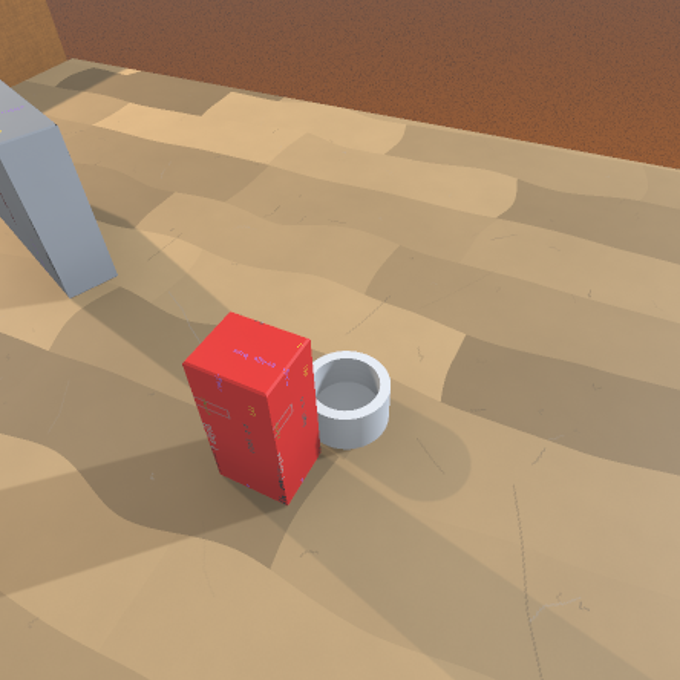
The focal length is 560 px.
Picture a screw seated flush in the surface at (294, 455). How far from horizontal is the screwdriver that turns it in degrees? 0
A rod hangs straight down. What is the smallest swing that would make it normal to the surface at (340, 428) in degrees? 90
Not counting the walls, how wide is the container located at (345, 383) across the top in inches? 1.2
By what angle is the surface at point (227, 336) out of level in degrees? 0
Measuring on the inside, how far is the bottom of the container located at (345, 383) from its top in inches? 0.7
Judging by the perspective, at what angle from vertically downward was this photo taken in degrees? 45
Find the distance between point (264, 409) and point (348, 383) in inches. 3.6
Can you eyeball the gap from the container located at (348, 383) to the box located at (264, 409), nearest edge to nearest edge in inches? 0.2
